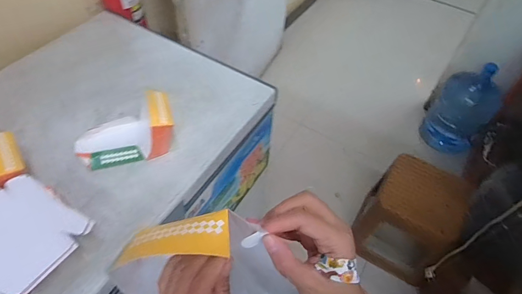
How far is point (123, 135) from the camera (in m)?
0.665
